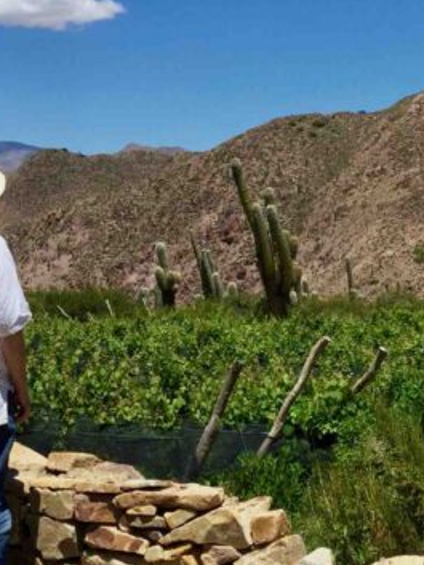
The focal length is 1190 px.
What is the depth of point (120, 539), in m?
5.35
